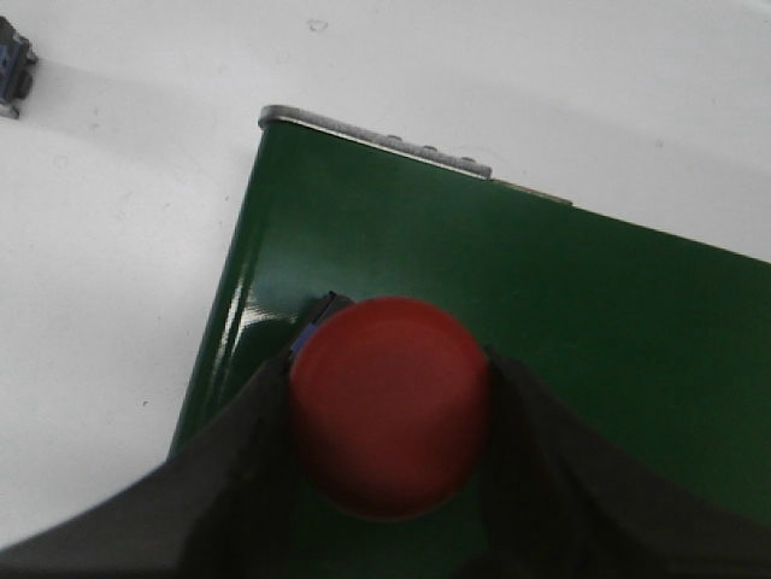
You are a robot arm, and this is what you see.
A grasp on the red button requires a jaw opening of about 3.8 cm.
